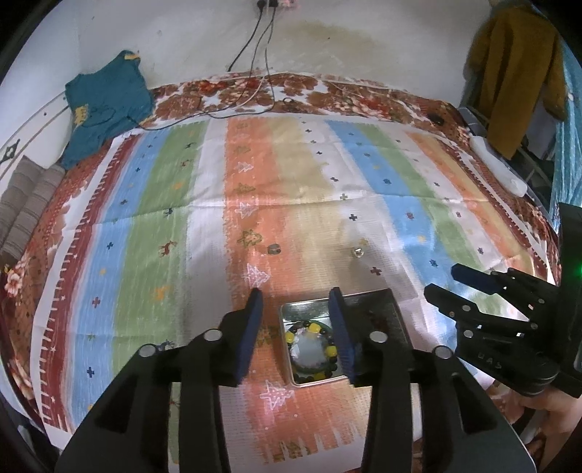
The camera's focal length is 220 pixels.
**Can you measure the striped cloth at <309, 175> to pixel <107, 183>?**
~50.4 cm

**How far is the striped cloth at <309, 175> from where the picture was taken?**
~47.0 cm

**How far away does pixel <471, 194> sit from the point where this was shot?**
~55.5 cm

**Find the real distance, not the image one, between pixel <146, 231> and the metal tin at <367, 295>.**
~36.8 cm

**What is the true 3D distance from pixel <471, 194> to pixel <373, 213>?**
~45.4 cm

**How much distance separates the camera from pixel <107, 183>?**
~40.0 cm

**Tell me which of pixel <146, 231> and pixel <323, 320> is more distant from the lens.**
pixel <146, 231>

**How distant is pixel <323, 320> from pixel <272, 352>?**
~7.8 cm

